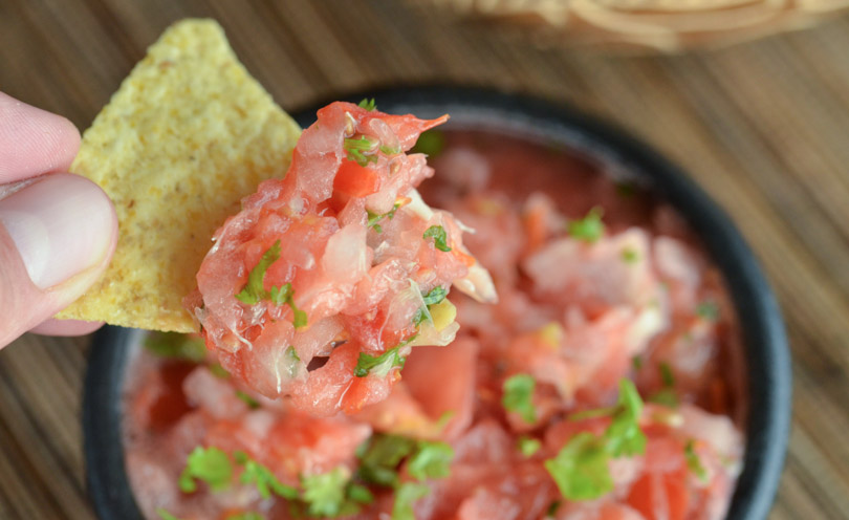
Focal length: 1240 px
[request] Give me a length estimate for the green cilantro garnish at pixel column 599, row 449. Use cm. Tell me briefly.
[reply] Looks like 2.5 centimetres.
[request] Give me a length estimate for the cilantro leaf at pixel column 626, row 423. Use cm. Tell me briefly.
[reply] Looks like 1.5 centimetres.
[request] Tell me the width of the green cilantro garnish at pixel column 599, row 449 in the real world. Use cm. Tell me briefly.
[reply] About 1.5 centimetres.
